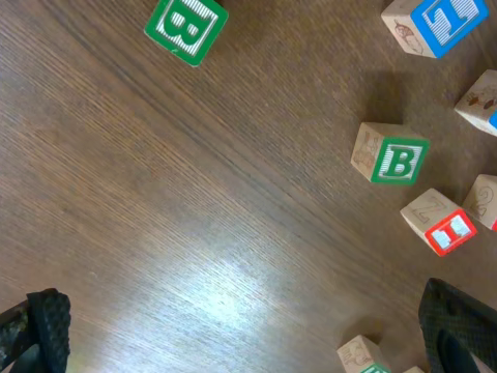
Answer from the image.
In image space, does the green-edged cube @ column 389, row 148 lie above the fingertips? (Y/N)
Y.
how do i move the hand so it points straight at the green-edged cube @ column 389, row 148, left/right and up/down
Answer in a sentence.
To point right at the green-edged cube @ column 389, row 148, I need to shift 0.092 meters right and 0.006 meters up.
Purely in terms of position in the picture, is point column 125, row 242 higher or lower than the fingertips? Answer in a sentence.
In the picture, point column 125, row 242 appears higher than the fingertips.
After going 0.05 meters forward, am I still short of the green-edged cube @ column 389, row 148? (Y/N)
Y
